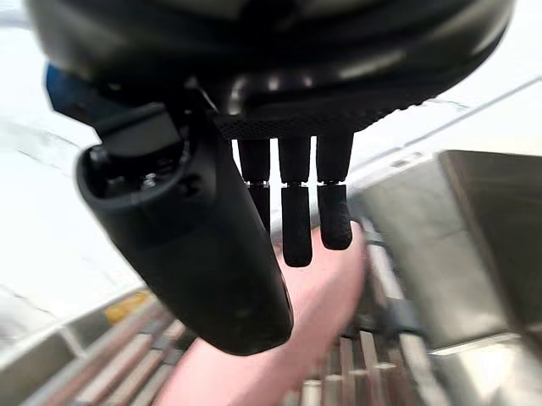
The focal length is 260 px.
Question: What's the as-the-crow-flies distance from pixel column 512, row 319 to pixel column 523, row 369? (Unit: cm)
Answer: approximately 4.2 cm

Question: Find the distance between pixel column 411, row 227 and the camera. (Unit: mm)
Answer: approximately 253 mm

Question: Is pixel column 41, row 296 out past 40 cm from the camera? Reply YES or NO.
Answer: YES

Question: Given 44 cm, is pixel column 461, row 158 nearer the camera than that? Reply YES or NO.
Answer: YES

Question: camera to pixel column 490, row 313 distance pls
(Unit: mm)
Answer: approximately 248 mm

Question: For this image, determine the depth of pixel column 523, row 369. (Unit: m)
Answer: approximately 0.220 m

